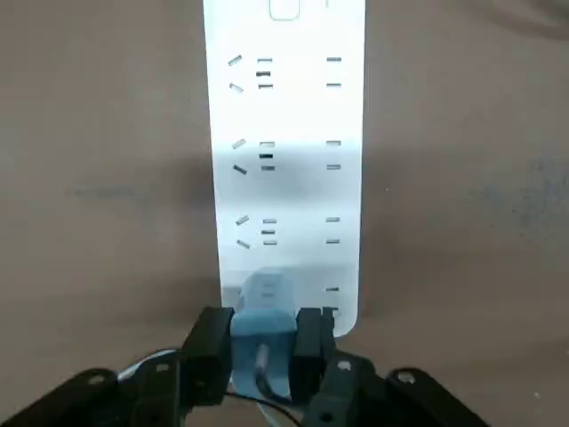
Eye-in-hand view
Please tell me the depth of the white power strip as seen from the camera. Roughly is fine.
7 in, roughly.
